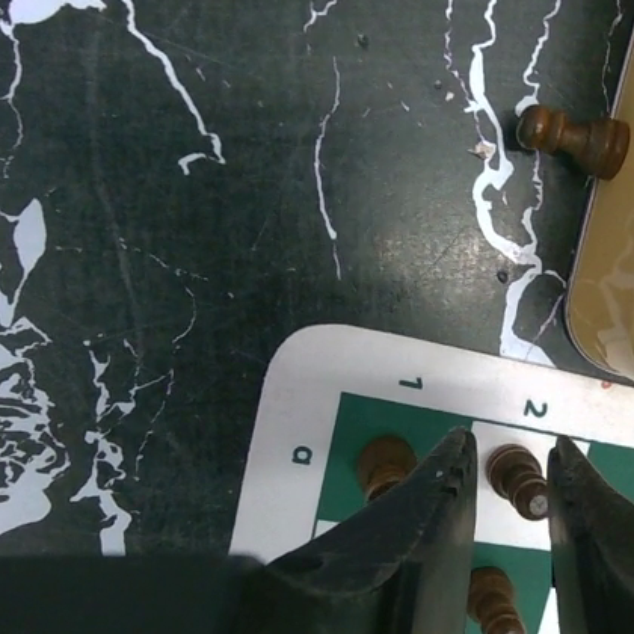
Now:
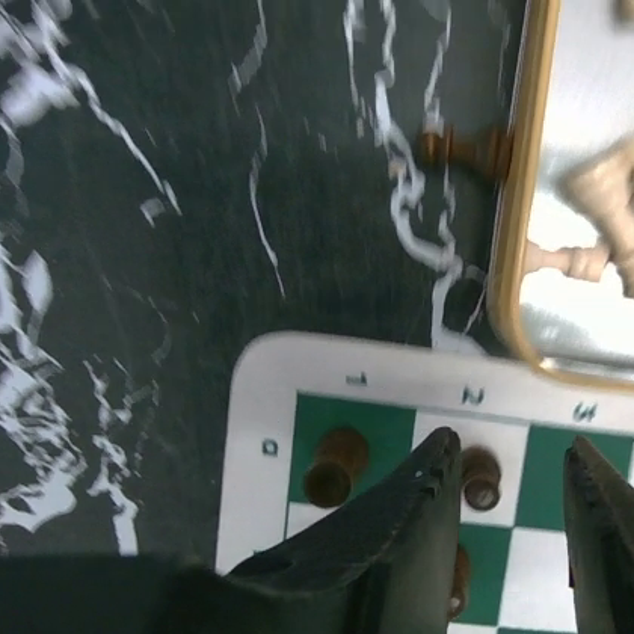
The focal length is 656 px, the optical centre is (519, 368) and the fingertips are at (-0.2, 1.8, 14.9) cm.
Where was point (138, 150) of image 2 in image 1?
[180, 84]
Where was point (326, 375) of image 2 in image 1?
[378, 376]
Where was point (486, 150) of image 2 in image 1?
[600, 142]
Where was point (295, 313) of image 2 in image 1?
[350, 302]
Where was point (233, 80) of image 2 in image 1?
[309, 20]
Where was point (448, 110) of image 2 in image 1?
[545, 92]
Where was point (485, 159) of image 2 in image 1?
[597, 152]
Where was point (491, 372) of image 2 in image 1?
[557, 384]
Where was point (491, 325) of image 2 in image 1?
[569, 333]
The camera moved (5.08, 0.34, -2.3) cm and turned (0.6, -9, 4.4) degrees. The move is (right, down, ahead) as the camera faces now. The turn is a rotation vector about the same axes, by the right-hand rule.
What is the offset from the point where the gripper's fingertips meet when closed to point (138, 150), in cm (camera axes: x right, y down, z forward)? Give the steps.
Match in image 1: (180, 84)
Lens distortion: small
With the camera's turn undone = (180, 84) rotated by (-0.6, 9, -4.4) degrees = (284, 132)
Parallax in x = 284 - 138 = 146 px
Pixels from centre = 284 - 519 = -235 px
Depth = (focal length · move right - pixels from centre · move ahead) / parallax = (656 · 5.08 - (-235) · (-2.3)) / 146 = (3332.48 - 540.5) / 146 = 2791.98 / 146 = 19.1 cm
Right of the camera ≈ -11.3 cm
Down from the camera ≈ -6.5 cm
From the fingertips = (right, down, depth) - fingertips = (-11.3, -6.5, 19.1) - (-0.2, 1.8, 14.9) = (-11.1, -8.3, 4.2) cm
If I closed now, would that point be between the fingertips? no
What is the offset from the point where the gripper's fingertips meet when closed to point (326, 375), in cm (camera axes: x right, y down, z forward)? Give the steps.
Match in image 1: (378, 376)
Lens distortion: small
With the camera's turn undone = (378, 376) rotated by (-0.6, 9, -4.4) degrees = (484, 389)
Parallax in x = 484 - 326 = 158 px
Pixels from centre = 484 - 519 = -35 px
Depth = (focal length · move right - pixels from centre · move ahead) / parallax = (656 · 5.08 - (-35) · (-2.3)) / 158 = (3332.48 - 80.5) / 158 = 3251.98 / 158 = 20.6 cm
Right of the camera = (x - centre x) · depth / focal length = (326 - 519) · 20.6 / 656 = -6.1 cm
Down from the camera = (y - centre y) · depth / focal length = (375 - 368) · 20.6 / 656 = 0.2 cm
From the fingertips = (right, down, depth) - fingertips = (-6.1, 0.2, 20.6) - (-0.2, 1.8, 14.9) = (-5.9, -1.6, 5.7) cm
If I closed now, would that point be between the fingertips? no
